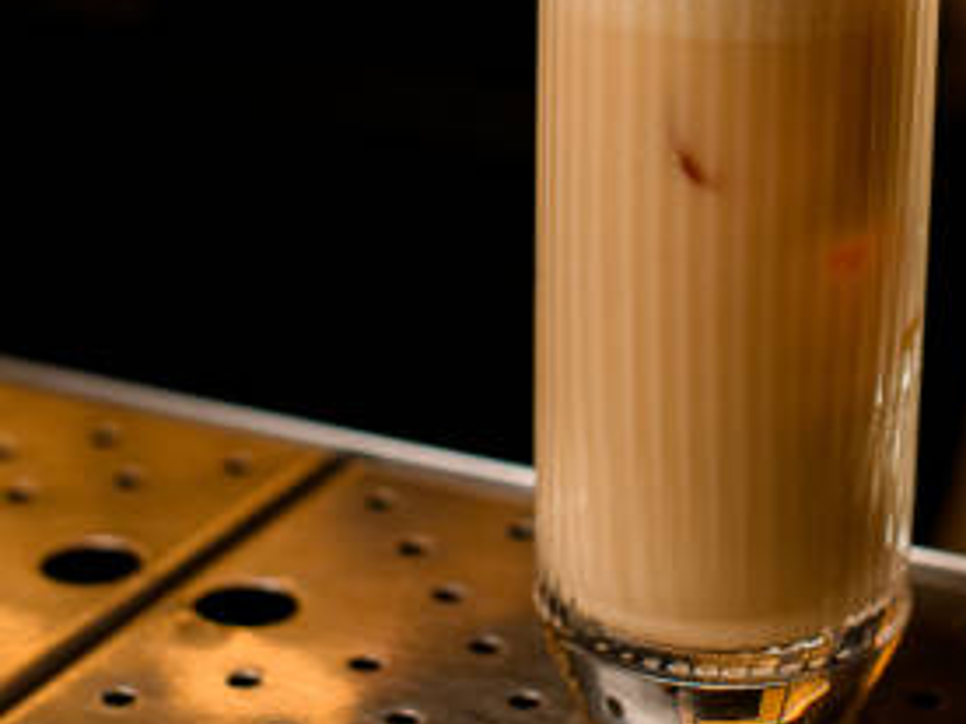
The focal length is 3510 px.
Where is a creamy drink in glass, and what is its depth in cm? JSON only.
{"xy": [736, 197], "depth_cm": 54.2}
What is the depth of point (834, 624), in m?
0.567
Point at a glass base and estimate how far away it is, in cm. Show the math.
Pixel: (722, 687)
Edges: (572, 687), (873, 683)
Size in pixels = sqrt((873 - 572)^2 + (687 - 683)^2) = 301 px
True size: about 4.8 cm
Depth = focal length * true size / size in pixels = 3510 * 4.8 / 301 = 56.0 cm
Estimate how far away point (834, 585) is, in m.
0.564
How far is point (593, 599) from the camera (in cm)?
56.6
